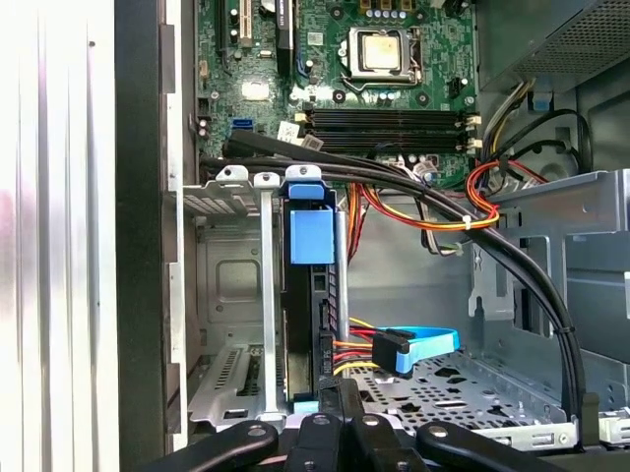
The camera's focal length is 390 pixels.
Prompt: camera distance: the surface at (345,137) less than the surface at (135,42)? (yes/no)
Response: No.

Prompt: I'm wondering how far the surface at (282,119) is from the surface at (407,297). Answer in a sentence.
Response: The actual distance between the surface at (407,297) and the surface at (282,119) is close to 191 millimetres.

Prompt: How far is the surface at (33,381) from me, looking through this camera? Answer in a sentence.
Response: The camera is separated from the surface at (33,381) by 318 millimetres.

